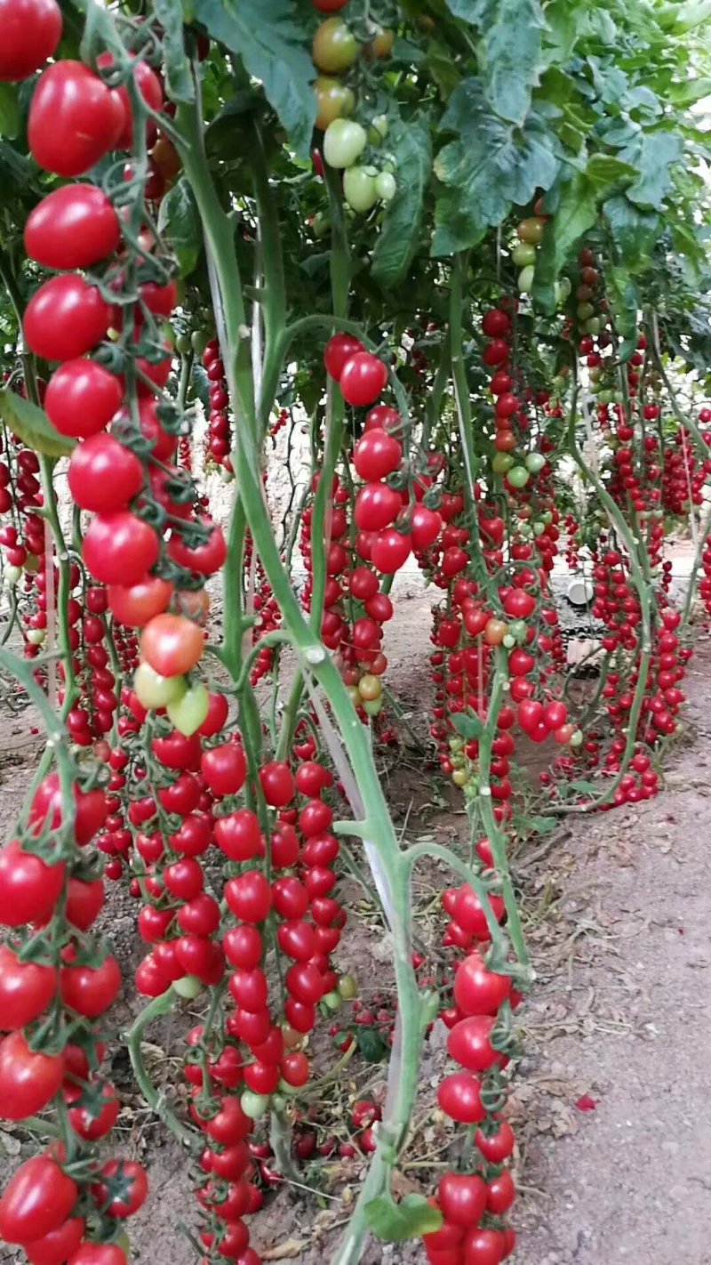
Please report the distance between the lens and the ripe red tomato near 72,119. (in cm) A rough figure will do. Approximately 32 cm.
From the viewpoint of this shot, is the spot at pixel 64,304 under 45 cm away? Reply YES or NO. YES.
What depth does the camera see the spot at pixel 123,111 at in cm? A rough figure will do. Approximately 33 cm.
